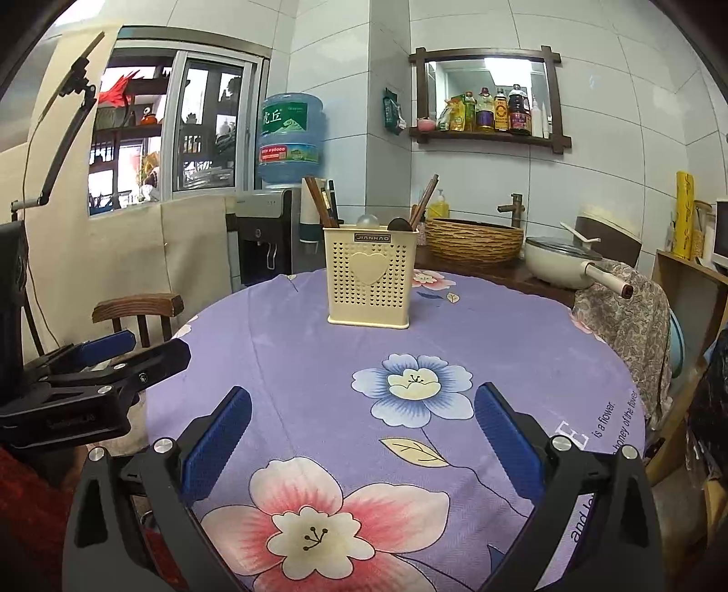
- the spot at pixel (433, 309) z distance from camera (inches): 20.5
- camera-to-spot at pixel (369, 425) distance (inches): 9.6
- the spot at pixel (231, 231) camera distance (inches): 43.0
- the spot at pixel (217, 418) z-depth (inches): 3.2
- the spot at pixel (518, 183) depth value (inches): 40.3
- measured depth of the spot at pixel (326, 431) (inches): 9.3
